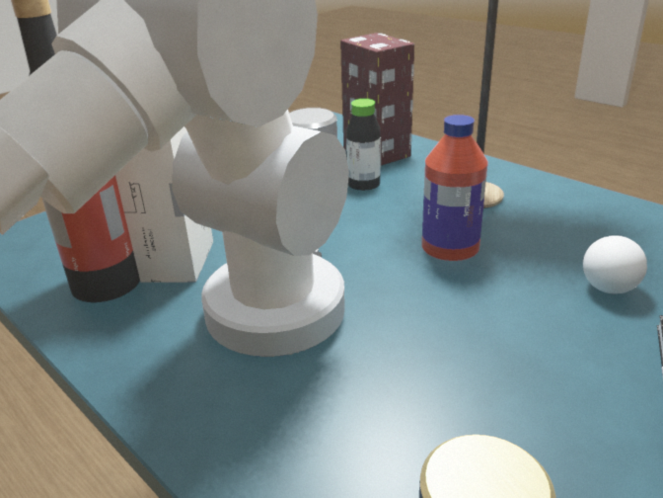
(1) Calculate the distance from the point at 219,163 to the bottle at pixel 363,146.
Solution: 0.367 m
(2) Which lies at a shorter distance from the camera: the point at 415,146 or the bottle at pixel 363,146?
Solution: The bottle at pixel 363,146
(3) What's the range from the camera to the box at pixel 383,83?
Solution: 0.861 m
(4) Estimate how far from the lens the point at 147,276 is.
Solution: 0.677 m
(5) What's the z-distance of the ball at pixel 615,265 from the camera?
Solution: 0.600 m
